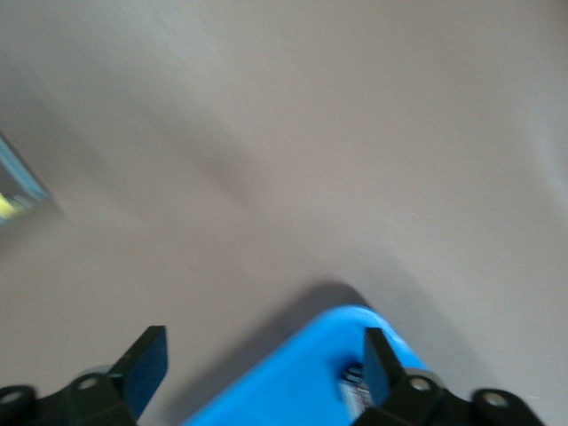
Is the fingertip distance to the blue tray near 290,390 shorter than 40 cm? Yes
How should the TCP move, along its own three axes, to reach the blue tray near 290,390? Right 1.4 cm / down 11.3 cm / forward 14.6 cm
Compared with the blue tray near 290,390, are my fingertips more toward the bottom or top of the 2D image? Top
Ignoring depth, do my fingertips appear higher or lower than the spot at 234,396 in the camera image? Higher
